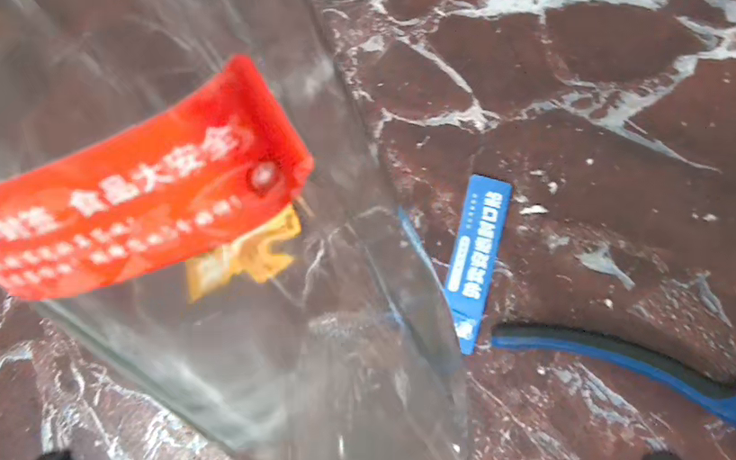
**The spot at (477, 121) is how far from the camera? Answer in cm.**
The camera is 32.2 centimeters from the spot at (477, 121).

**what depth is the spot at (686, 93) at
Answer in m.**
It's about 0.300 meters away.

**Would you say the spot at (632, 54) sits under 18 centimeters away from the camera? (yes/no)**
no

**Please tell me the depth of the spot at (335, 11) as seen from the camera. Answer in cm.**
Roughly 35.5 centimeters from the viewpoint.

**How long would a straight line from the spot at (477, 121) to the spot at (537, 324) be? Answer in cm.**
Around 10.0 centimeters.

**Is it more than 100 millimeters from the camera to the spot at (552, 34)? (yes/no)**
yes

